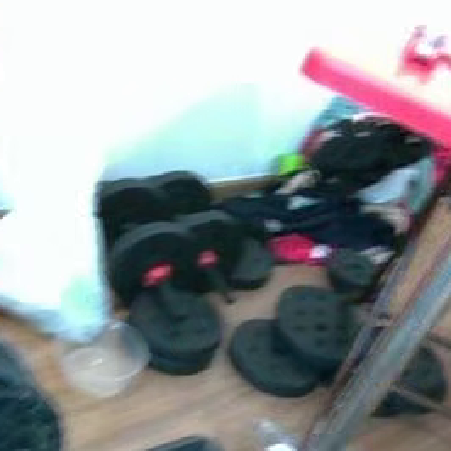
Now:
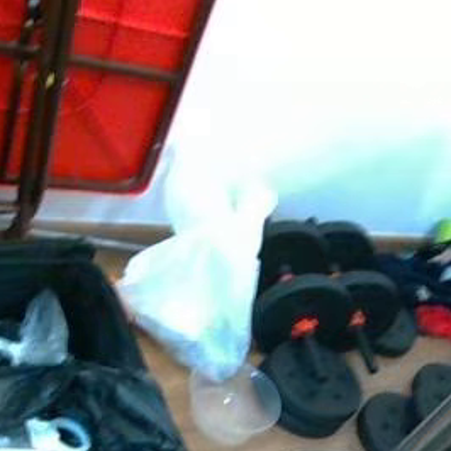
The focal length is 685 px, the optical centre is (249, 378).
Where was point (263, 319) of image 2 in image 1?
[116, 274]
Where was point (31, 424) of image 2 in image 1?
out of view
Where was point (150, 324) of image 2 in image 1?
[6, 302]
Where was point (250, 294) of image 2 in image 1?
[95, 252]
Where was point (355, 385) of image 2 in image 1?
[217, 318]
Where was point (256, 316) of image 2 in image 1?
[111, 273]
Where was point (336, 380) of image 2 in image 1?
[197, 316]
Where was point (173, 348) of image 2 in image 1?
[35, 320]
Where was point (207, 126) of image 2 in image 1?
[16, 102]
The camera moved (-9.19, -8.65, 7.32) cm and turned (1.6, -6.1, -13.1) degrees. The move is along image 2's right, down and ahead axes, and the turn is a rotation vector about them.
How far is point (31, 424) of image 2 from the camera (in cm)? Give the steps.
Match in image 1: out of view, so can't triangulate
Depth by eye ≈ 85.0 cm
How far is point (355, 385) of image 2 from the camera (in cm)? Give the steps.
Match in image 1: (217, 318)
Lens distortion: small
With the camera's turn undone = (217, 318) rotated by (-1.6, 6.1, 13.1) degrees = (302, 340)
Parallax in x = 302 - 355 = -53 px
Pixels from centre = 302 - 249 = 53 px
Depth = (focal length × move right - pixels from centre × move ahead) / parallax = (685 × (-9.19) - 53 × 7.32) / (-53) = (-6295.15 - 387.96) / (-53) = -6683.11 / (-53) = 126.1 cm
